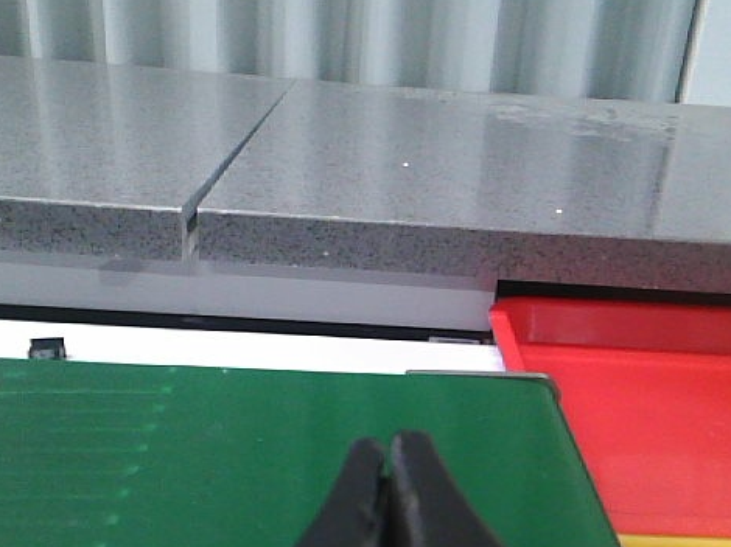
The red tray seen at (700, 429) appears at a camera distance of 47.6 centimetres.
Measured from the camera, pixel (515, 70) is 109.6 centimetres away.
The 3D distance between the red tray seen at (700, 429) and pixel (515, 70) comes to 73.1 centimetres.
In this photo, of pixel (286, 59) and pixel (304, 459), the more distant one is pixel (286, 59).
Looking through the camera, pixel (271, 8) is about 109.5 centimetres away.
